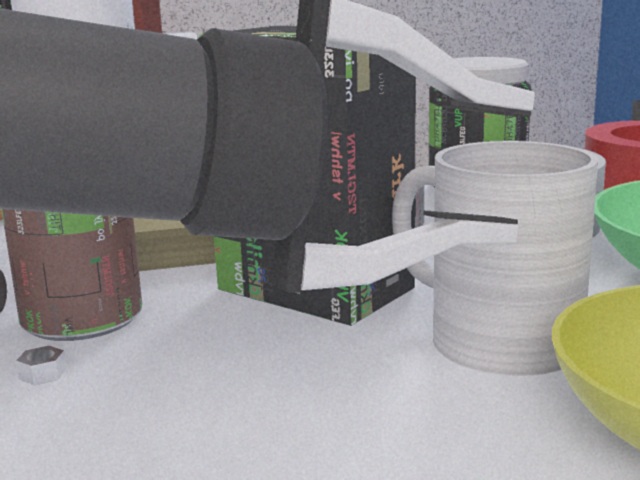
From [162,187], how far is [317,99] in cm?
5.6

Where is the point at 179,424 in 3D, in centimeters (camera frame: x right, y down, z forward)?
(-5.9, 7.8, 35.0)

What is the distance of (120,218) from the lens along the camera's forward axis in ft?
1.409

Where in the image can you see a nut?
[41, 365]

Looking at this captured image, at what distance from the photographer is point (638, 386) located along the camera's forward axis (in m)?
0.357

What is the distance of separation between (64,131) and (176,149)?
3.2 centimetres

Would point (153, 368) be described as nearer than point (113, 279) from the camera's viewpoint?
Yes

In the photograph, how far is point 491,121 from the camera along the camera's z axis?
646mm

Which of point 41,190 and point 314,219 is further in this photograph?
point 314,219

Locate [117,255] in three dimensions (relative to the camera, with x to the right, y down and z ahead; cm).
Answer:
(-10.5, 0.8, 43.1)

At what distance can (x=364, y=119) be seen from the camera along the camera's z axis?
0.417 metres

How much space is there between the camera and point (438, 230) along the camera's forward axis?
1.029 ft

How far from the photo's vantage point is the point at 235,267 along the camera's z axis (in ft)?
1.578

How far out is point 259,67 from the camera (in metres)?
0.258

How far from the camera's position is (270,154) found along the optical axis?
0.255 m

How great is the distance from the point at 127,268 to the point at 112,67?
212 mm

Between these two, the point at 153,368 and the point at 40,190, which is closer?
the point at 40,190

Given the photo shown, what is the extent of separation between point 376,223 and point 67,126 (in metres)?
0.231
